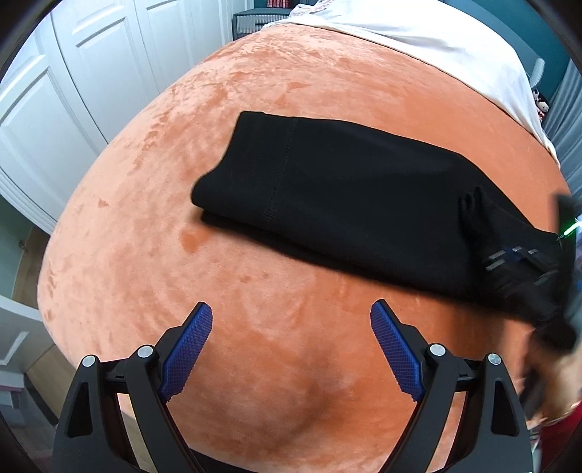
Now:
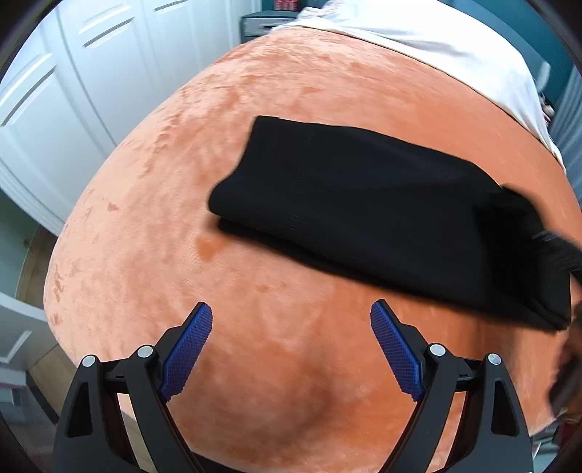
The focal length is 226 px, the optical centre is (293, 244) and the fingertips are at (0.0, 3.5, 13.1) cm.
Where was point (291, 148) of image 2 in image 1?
[274, 142]
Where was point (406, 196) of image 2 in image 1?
[389, 186]
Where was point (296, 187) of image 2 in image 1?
[278, 179]
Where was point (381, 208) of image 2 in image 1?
[363, 198]
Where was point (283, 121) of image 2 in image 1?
[268, 116]
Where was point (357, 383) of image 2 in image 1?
[339, 374]
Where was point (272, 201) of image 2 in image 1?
[253, 193]
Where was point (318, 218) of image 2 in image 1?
[298, 209]
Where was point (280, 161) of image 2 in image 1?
[263, 154]
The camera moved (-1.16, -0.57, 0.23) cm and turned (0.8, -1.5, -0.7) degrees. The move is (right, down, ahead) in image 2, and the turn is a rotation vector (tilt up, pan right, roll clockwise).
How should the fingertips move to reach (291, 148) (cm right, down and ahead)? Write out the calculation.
Match in image 1: (274, 142)
Lens distortion: too large to triangulate
Depth ~ 23.2 cm
Right of the camera ~ -0.2 cm
Down from the camera ~ -10.4 cm
Offset = (right, down, depth) - fingertips = (-0.2, -10.4, 23.2) - (0.0, 3.5, 13.1) = (-0.2, -13.9, 10.1) cm
Would closing now pinch that exact spot? no
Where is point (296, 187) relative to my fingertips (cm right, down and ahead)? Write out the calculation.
Match in image 1: (278, 179)
Lens distortion: too large to triangulate
Depth ~ 21.5 cm
Right of the camera ~ 0.3 cm
Down from the camera ~ -5.6 cm
Offset = (right, down, depth) - fingertips = (0.3, -5.6, 21.5) - (0.0, 3.5, 13.1) = (0.3, -9.1, 8.4) cm
Would closing now pinch that exact spot? no
